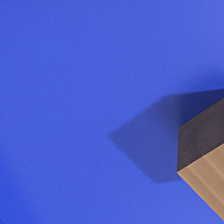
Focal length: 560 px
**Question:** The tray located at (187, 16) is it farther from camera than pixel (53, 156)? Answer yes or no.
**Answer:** no

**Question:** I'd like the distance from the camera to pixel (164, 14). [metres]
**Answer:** 0.233 metres

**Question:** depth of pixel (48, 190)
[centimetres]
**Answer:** 29.0 centimetres

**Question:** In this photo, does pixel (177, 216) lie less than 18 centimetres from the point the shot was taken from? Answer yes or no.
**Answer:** no

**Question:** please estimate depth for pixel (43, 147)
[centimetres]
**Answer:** 27.6 centimetres

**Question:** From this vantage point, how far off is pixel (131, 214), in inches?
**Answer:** 11.5 inches

